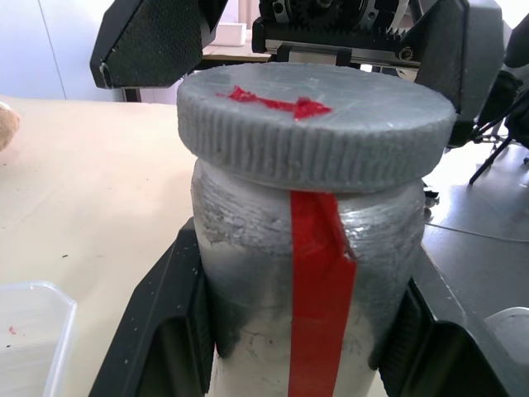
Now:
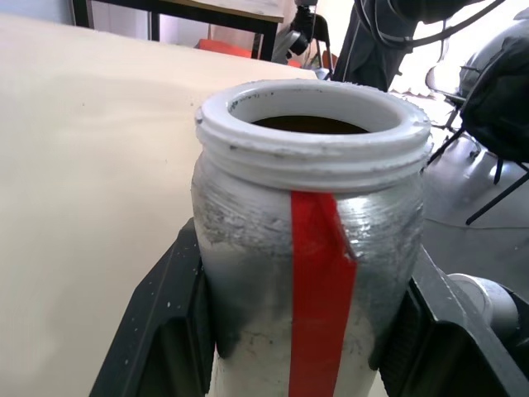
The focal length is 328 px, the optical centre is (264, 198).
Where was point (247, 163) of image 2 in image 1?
moved
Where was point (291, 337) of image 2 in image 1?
on the gripper
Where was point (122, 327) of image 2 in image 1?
on the gripper
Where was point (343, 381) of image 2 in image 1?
on the gripper
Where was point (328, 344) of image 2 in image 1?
on the gripper
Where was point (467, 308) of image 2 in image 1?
on the gripper
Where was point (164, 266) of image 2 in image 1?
on the gripper
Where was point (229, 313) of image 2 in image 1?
on the gripper
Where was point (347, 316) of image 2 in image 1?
on the gripper
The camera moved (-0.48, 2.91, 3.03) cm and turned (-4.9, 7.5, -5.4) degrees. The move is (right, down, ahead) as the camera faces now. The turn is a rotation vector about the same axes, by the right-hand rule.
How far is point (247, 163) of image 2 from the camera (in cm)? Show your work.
Same point in image 1: it moved, so can't triangulate
Estimated depth ~ 5.3 cm
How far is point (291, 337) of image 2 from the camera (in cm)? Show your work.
Same point in image 1: it moves with the camera, so can't triangulate
Estimated depth ~ 6.0 cm
